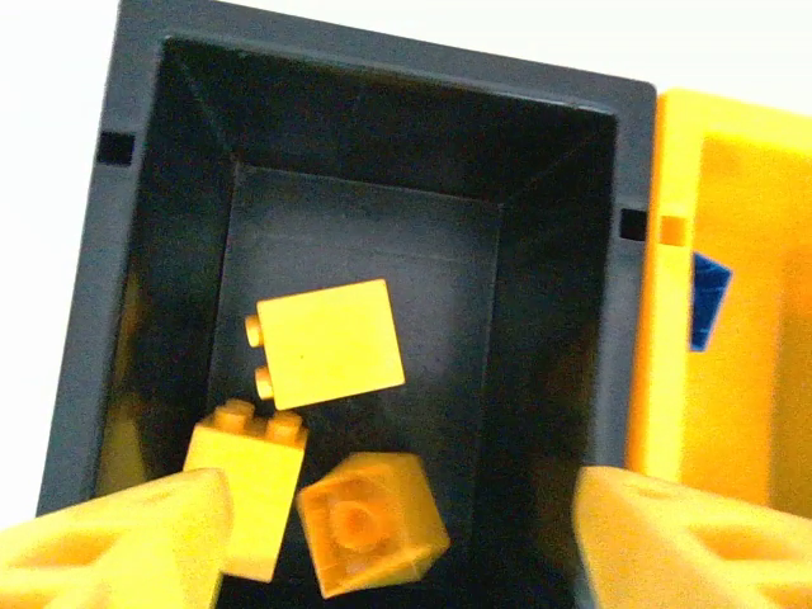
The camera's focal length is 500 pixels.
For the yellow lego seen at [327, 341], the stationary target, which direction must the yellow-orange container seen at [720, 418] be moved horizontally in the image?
Left
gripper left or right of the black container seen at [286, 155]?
Right
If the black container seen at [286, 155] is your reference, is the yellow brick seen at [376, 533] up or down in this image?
Down
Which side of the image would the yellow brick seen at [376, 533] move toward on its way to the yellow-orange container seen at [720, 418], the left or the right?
Right
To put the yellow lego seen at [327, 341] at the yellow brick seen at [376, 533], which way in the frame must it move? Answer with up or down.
Down
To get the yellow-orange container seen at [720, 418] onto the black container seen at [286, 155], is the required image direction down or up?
Up
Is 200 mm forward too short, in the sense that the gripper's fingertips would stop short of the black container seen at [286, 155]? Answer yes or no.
No
